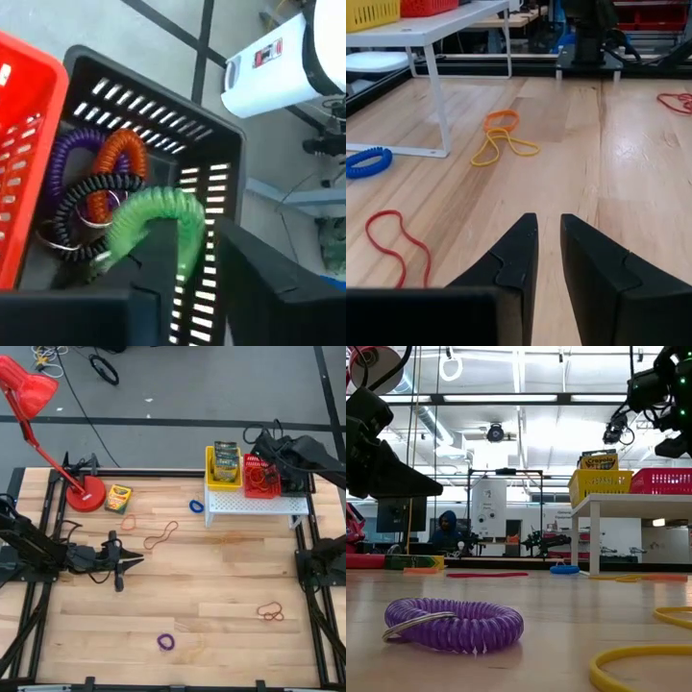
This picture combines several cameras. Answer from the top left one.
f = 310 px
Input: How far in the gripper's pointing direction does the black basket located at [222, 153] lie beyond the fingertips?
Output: 8.7 centimeters
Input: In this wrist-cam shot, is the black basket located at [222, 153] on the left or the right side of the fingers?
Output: right
